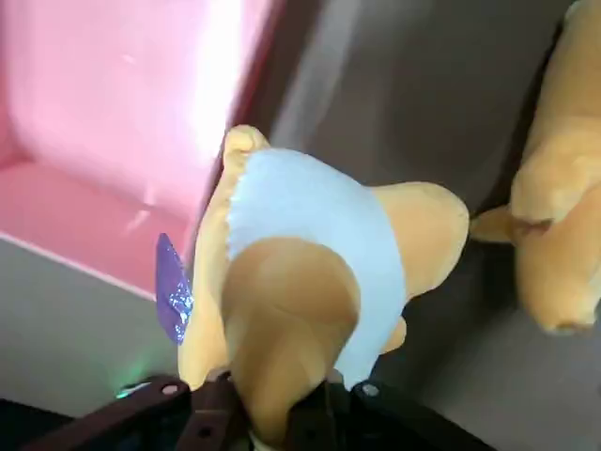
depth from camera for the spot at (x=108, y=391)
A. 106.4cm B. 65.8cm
B.
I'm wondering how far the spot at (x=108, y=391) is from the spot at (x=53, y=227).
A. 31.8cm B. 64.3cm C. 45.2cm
C.
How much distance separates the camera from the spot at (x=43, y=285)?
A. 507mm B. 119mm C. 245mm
A.
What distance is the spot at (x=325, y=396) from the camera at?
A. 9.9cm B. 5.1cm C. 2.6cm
A.
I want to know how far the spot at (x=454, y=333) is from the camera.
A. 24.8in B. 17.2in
B.
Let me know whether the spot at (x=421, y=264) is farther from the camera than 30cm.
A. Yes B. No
B.
